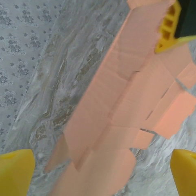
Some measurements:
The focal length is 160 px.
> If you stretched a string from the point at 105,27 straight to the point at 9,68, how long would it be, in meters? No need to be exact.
0.35 meters
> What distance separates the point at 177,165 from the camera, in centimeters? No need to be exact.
9 centimeters
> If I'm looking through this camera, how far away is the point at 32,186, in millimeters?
470 millimeters
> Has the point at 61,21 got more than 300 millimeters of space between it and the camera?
yes
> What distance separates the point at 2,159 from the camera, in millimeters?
77 millimeters
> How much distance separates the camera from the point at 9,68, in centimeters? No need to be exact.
54 centimeters
